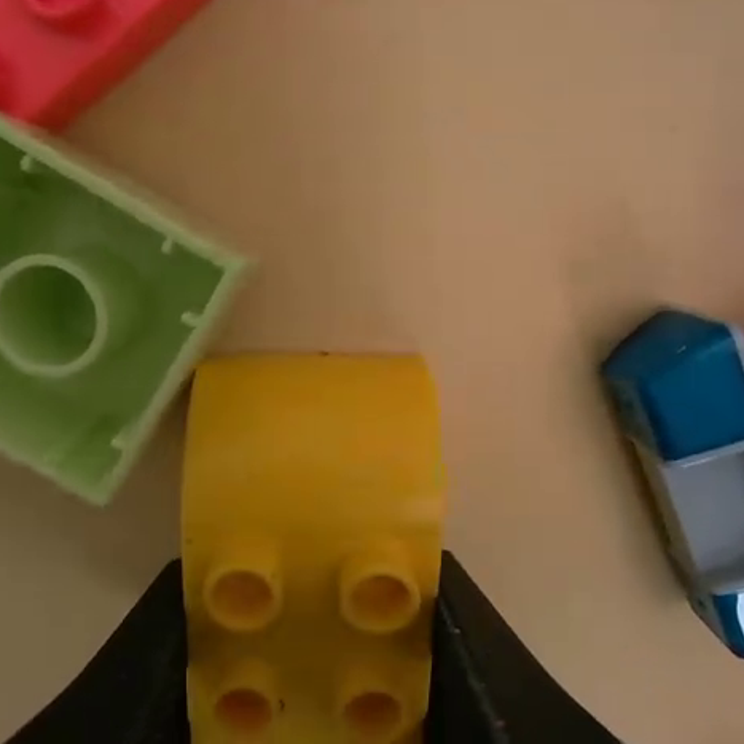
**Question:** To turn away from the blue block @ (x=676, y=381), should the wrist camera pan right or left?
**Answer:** Left.

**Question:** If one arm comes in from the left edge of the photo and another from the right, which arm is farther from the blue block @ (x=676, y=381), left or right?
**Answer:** Left.

